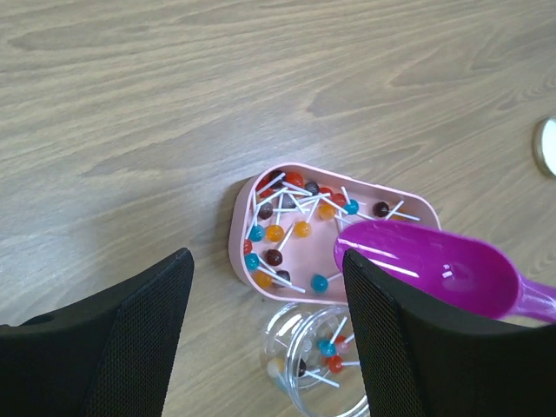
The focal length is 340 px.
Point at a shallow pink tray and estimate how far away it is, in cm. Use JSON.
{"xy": [309, 255], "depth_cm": 30.1}
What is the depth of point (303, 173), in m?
0.272
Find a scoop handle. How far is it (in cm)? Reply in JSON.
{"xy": [535, 303], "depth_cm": 20.9}
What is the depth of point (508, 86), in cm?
43.6
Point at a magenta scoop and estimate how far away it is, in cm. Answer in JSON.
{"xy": [460, 269], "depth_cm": 23.2}
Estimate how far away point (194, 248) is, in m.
0.262
